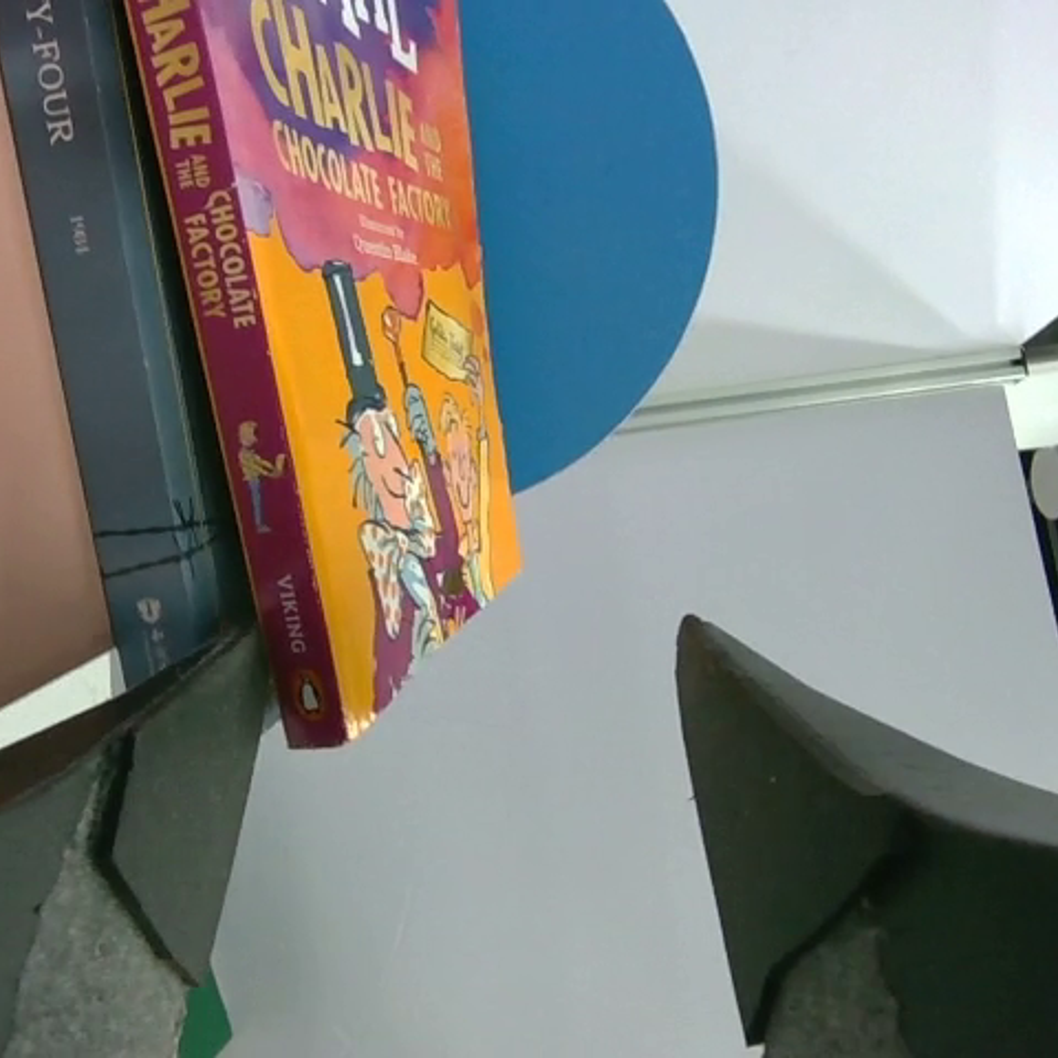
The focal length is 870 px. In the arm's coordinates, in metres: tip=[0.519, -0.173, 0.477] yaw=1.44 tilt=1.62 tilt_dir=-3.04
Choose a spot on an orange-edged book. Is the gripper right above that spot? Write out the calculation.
Orange-edged book: at (309, 115)
Going straight down, the gripper lands at: (357, 657)
Gap right in the image ≈ -0.076 m
Gap up in the image ≈ 0.058 m
Image right, in the arm's axes = (cos(yaw), sin(yaw)) = (cos(1.44), sin(1.44)) = (0.130, 0.991)
Image up, in the arm's axes = (-sin(yaw), cos(yaw)) = (-0.991, 0.130)
Move = gap right × image right + gap up × image up = -0.076 × (0.130, 0.991) + 0.058 × (-0.991, 0.130) = (-0.067, -0.068) m
New position = tip + move = (0.519, -0.173) + (-0.067, -0.068) = (0.452, -0.241) m
Distance to move = √((-0.067)² + (-0.068)²) = 0.095 m
Lined up (within 0.02 m)? 0.095 ≥ 0.02, so no
